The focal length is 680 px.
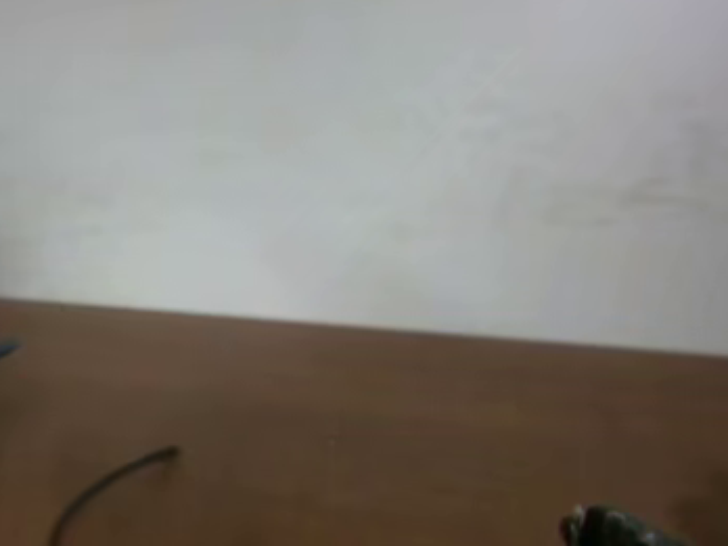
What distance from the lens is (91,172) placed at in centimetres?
65.1

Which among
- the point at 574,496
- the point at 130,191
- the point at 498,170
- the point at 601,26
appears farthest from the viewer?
the point at 130,191

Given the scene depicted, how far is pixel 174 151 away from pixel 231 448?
305 millimetres

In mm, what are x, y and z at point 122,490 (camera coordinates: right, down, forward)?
(-154, 139, 413)

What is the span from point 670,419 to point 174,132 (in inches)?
18.59

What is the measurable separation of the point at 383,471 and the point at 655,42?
377 millimetres

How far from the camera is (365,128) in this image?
1.966ft

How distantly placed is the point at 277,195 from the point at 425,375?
0.21 m

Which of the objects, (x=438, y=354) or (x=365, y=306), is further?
(x=365, y=306)

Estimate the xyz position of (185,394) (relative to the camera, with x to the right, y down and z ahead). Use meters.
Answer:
(-0.144, 0.097, 0.528)

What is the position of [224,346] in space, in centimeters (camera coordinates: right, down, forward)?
(-12.9, 6.7, 61.2)

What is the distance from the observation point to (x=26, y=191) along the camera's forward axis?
668 millimetres

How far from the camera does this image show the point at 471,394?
54.6 cm

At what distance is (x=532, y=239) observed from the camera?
0.61 metres

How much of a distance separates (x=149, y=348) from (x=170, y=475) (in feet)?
0.64

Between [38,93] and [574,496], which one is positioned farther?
[38,93]

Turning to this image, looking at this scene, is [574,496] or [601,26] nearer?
[574,496]

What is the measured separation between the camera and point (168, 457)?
0.45 meters

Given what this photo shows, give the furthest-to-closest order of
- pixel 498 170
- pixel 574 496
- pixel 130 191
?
1. pixel 130 191
2. pixel 498 170
3. pixel 574 496

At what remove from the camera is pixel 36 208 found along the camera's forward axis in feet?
2.21

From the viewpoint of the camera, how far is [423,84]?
0.58m

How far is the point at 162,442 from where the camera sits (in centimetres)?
46.5

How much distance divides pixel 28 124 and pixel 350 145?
328 mm
